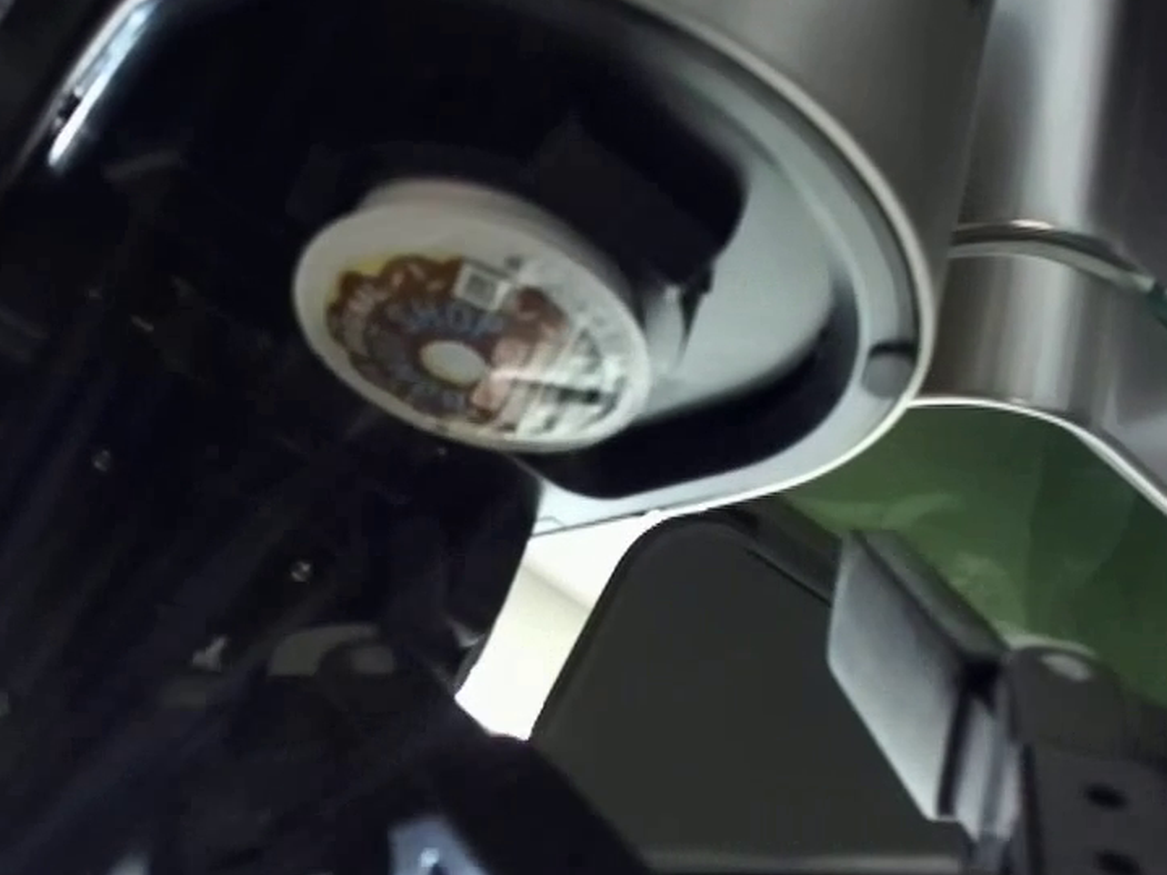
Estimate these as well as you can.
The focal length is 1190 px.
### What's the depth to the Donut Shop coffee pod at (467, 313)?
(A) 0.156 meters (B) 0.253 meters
(A) 0.156 meters

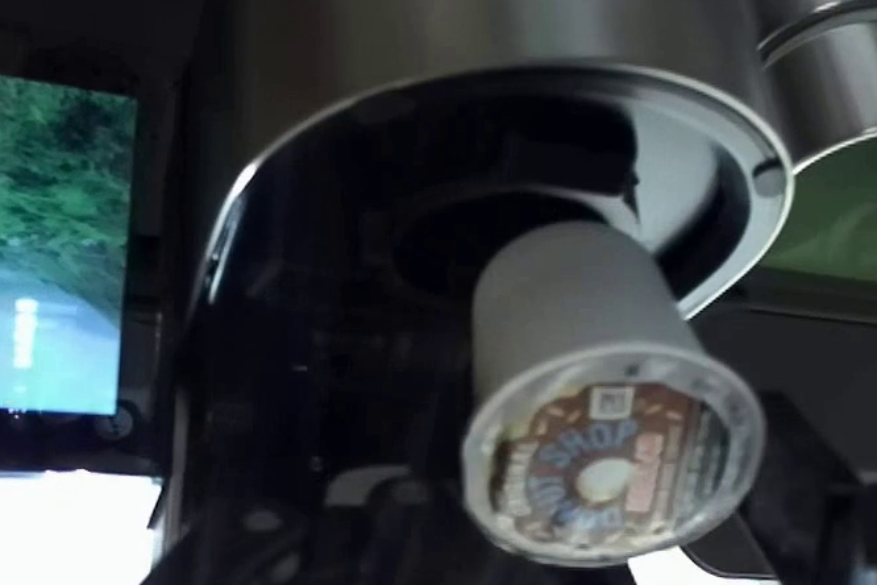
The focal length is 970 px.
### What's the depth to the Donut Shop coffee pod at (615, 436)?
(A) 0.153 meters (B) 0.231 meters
(A) 0.153 meters

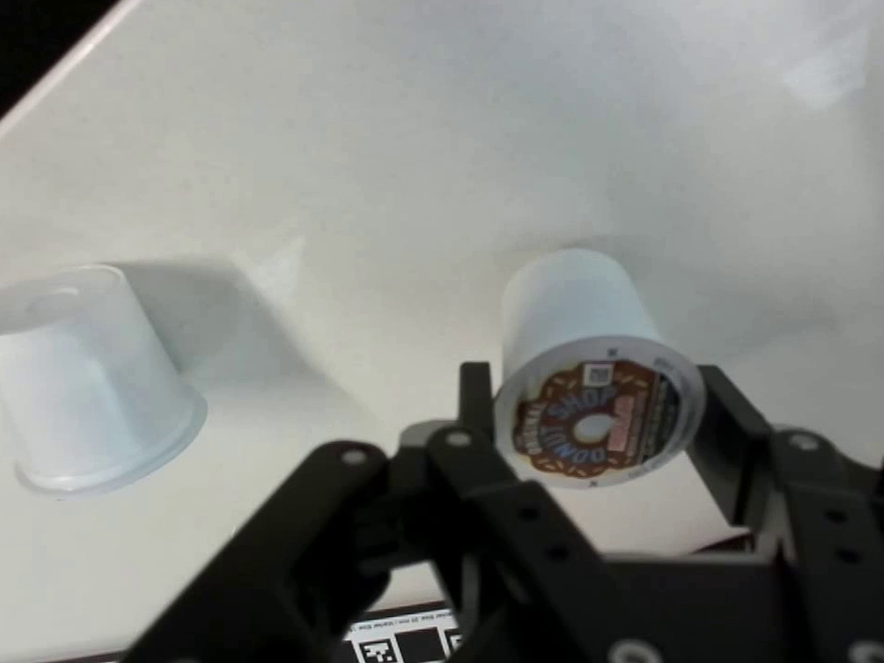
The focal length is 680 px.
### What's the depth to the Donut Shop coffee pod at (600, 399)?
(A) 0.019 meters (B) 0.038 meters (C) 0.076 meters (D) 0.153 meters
(D) 0.153 meters

